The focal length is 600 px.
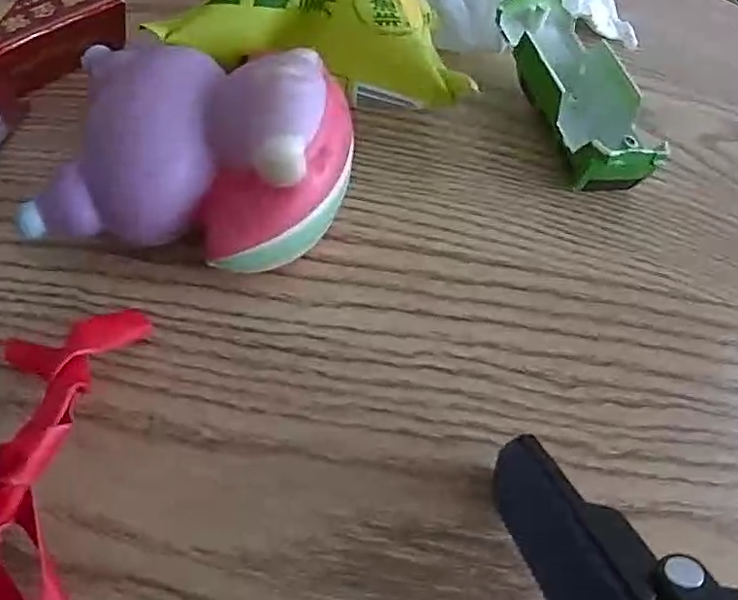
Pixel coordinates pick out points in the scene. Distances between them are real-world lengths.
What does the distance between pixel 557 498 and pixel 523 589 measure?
32 mm

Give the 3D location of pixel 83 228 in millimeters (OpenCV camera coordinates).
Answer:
(-64, -16, 124)

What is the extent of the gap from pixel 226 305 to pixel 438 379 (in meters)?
0.053

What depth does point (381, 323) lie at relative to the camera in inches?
5.62

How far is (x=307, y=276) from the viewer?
0.147m

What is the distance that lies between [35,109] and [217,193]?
0.099 m

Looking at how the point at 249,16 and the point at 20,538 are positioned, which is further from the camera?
the point at 249,16

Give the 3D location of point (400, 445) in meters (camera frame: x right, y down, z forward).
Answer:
(0.007, 0.031, 0.126)

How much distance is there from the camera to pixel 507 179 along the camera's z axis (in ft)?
0.593

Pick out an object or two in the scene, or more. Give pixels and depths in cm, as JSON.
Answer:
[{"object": "twisted red plastic ribbon", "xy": [46, 455], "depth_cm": 9.2}]

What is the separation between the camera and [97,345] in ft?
0.387

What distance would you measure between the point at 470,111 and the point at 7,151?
15.4 cm

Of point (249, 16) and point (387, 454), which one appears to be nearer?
point (387, 454)

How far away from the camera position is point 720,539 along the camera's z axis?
12.4 cm

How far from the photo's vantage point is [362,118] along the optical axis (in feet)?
0.611

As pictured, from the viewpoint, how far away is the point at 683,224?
18.5 cm

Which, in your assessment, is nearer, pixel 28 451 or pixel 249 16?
pixel 28 451

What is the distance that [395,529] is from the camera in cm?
11.5
